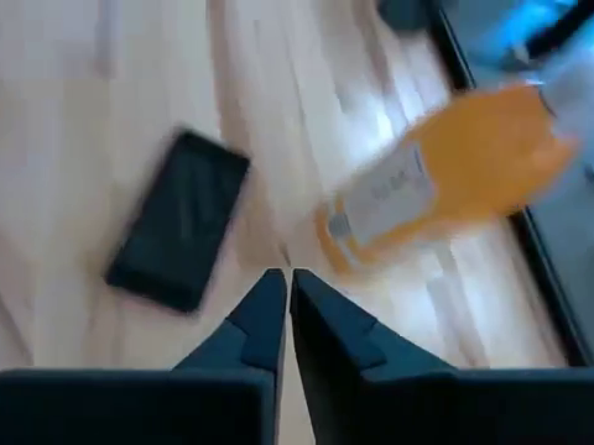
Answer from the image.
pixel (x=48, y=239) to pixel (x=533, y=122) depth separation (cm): 4.9
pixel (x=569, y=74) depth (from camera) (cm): 20.3
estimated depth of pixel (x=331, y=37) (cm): 48.9
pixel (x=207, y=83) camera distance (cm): 37.8
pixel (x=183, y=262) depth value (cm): 28.8
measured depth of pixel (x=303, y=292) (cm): 9.0
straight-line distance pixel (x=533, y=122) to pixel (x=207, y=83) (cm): 27.4
